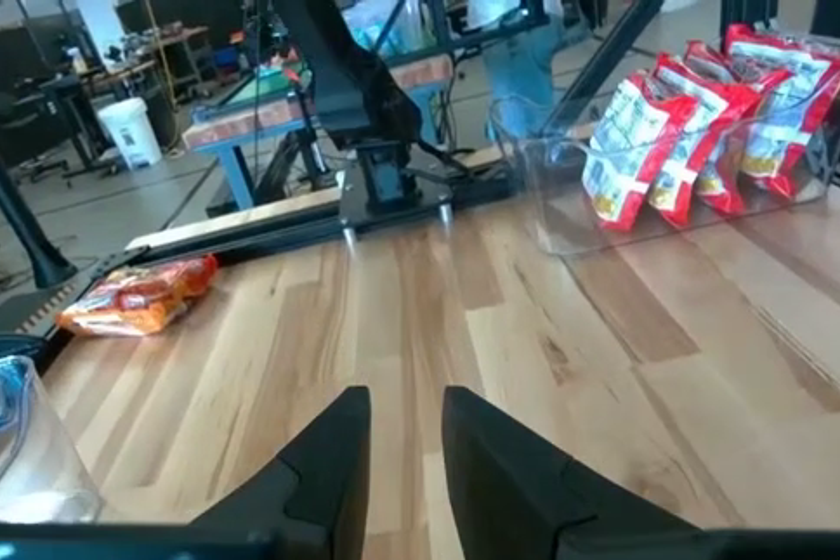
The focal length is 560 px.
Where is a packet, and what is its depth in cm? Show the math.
Location: (648, 111)
Edge pixels: (595, 211), (662, 86)
Size in pixels = √((662 − 595)² + (211 − 86)²) = 142 px
Physical size ≈ 10.8 cm
Distance from the camera = focal length × physical size / size in pixels = 560 × 10.8 / 142 = 42.6 cm
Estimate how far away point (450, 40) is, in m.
1.607
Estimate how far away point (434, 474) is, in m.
0.317
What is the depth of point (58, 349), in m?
0.582
